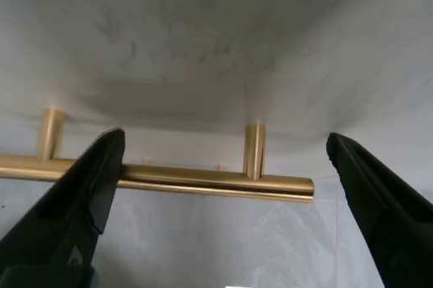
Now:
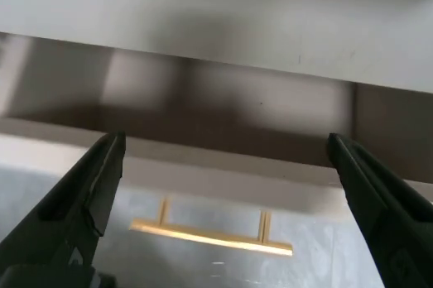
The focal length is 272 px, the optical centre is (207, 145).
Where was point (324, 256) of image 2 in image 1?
[327, 255]
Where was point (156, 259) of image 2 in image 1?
[120, 278]
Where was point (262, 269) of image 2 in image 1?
[253, 278]
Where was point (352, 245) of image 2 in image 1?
[359, 239]
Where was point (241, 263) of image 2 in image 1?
[226, 273]
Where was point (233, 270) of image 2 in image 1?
[217, 282]
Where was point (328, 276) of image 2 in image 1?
[333, 279]
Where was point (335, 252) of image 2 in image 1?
[340, 250]
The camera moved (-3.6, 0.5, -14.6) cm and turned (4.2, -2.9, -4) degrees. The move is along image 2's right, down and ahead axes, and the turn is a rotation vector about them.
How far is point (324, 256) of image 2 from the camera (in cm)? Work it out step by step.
Match in image 1: (327, 255)
Lens distortion: small
Without the rotation = (327, 255) rotated by (-4.2, 2.9, 4) degrees = (339, 291)
Parallax in y = 291 - 256 = 35 px
Pixels from centre = 291 - 145 = 146 px
Depth = (focal length * move down - pixels from centre * move ahead) / parallax = (272 * 0.5 - 146 * (-14.6)) / 35 = (136 - (-2131.6)) / 35 = 2267.6 / 35 = 64.8 cm
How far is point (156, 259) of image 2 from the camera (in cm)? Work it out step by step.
Match in image 1: (120, 278)
Lens distortion: small
Without the rotation = (120, 278) rotated by (-4.2, 2.9, 4) degrees = (122, 295)
Parallax in y = 295 - 259 = 36 px
Pixels from centre = 295 - 145 = 150 px
Depth = (focal length * move down - pixels from centre * move ahead) / parallax = (272 * 0.5 - 150 * (-14.6)) / 36 = (136 - (-2190)) / 36 = 2326 / 36 = 64.6 cm
